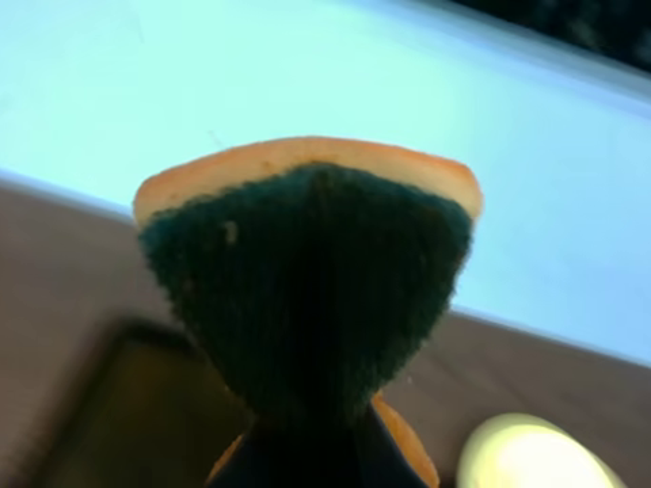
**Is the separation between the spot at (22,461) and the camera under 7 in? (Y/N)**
N

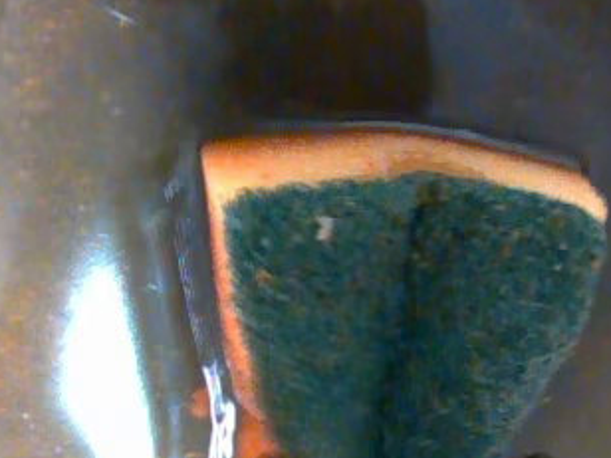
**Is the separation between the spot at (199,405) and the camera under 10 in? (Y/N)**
Y

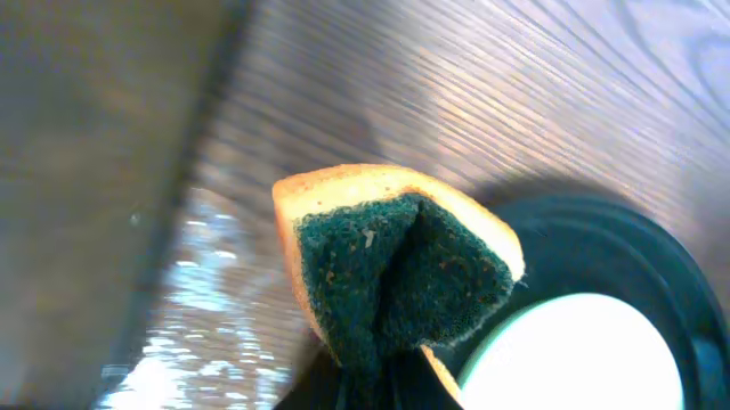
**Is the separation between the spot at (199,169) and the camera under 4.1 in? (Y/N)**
N

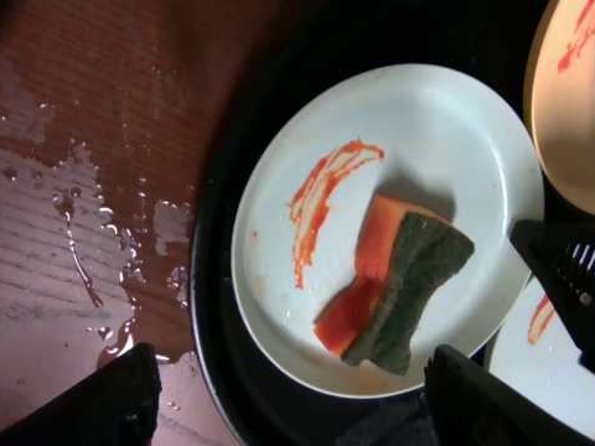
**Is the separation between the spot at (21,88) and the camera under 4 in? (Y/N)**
N

